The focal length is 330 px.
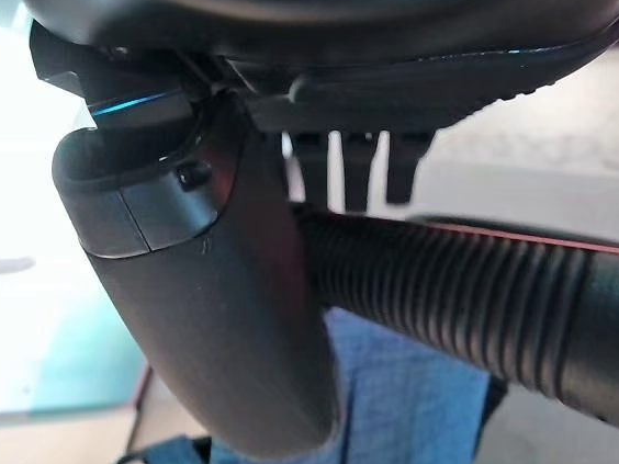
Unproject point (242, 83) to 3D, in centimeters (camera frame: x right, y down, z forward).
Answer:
(-1.3, -2.9, 6.5)

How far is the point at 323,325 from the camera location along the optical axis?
0.090 meters

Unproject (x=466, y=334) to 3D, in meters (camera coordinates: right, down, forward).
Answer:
(0.036, 0.023, 0.075)

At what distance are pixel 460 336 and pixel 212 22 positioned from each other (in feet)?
0.254

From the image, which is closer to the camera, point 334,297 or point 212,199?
point 212,199

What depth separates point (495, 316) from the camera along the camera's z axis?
2.80 inches

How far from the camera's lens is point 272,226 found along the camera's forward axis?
0.248 feet

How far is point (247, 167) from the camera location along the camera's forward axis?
6.9cm

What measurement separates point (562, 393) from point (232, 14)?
0.304 ft

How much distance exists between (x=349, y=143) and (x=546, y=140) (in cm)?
86.4

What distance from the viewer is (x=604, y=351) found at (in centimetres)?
6.1

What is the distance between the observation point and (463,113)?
73mm

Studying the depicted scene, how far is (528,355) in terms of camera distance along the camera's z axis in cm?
7.0

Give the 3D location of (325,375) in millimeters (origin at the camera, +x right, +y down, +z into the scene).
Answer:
(4, 38, 88)

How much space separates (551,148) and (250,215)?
912 mm

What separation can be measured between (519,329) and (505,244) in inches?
0.72

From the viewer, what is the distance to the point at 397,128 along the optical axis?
0.077 m

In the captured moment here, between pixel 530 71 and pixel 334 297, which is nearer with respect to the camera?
pixel 530 71

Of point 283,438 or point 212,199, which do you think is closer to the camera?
point 212,199

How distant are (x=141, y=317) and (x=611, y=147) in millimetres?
907

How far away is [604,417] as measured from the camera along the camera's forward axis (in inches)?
2.54
